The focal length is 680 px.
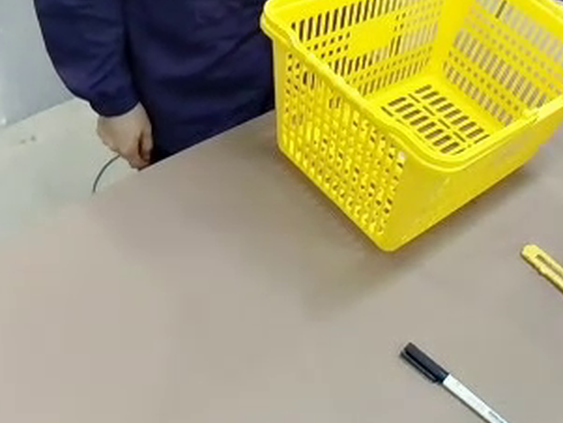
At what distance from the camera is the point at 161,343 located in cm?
61.6

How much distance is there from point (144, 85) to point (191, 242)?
230mm

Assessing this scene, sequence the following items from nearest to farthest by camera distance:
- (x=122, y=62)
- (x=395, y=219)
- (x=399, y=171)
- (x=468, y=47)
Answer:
(x=399, y=171) → (x=395, y=219) → (x=122, y=62) → (x=468, y=47)

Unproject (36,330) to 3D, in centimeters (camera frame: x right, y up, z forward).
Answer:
(-23.2, -10.7, 60.4)

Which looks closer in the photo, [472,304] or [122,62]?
[472,304]

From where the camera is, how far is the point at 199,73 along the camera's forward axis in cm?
78.3

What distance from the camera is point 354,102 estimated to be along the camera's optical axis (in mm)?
579

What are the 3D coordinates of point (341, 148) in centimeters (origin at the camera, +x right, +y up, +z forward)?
(5.8, 6.1, 65.9)

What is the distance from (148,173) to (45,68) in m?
1.607

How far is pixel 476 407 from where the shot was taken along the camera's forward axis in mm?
609

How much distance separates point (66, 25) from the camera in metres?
0.704

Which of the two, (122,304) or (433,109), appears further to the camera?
(433,109)

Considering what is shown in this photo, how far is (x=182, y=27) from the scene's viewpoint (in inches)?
28.90

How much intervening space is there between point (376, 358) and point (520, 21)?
1.513 feet

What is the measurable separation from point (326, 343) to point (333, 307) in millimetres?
42

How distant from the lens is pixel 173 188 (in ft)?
2.396

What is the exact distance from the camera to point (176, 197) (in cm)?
72.4

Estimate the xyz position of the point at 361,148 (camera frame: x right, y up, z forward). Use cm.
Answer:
(7.4, 5.8, 62.4)

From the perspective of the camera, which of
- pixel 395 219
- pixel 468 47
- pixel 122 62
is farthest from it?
pixel 468 47

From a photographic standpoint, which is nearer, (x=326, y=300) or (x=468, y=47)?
(x=326, y=300)

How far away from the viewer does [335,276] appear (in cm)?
69.1

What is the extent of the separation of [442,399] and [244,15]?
1.521ft

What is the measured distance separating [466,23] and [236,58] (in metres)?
0.305
